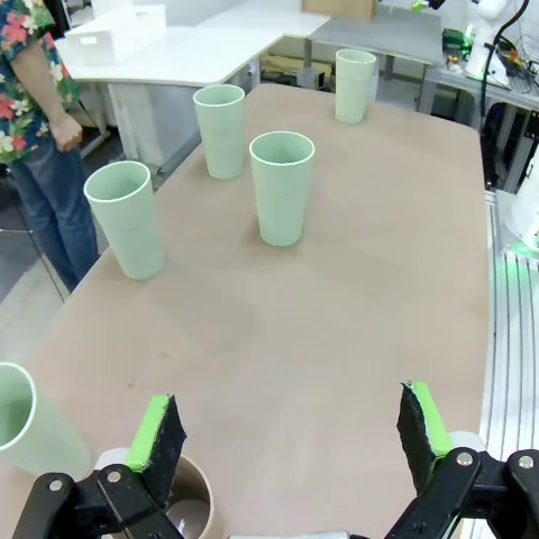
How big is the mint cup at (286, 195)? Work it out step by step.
True size: about 17.2 cm
Edges: (280, 132), (292, 244)
Apparent size = sqrt((292 - 280)^2 + (244 - 132)^2) = 113 px
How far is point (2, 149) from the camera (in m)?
0.947
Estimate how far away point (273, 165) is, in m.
0.504
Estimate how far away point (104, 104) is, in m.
2.488
